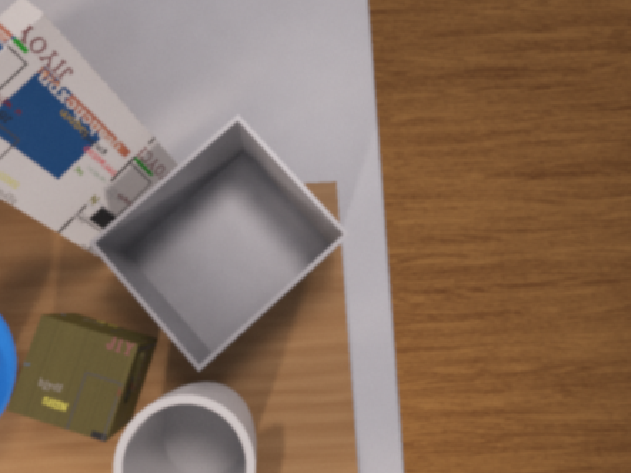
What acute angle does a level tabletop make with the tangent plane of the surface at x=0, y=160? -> 63°
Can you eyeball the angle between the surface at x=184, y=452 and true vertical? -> 90°
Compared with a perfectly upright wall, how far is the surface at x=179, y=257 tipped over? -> 90°
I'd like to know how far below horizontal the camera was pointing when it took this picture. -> 80°
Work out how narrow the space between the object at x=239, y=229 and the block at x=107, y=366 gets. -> 0.02 m
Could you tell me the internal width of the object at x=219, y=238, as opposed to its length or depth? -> 0.10 m
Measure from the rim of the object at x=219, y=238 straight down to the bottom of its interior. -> 0.06 m
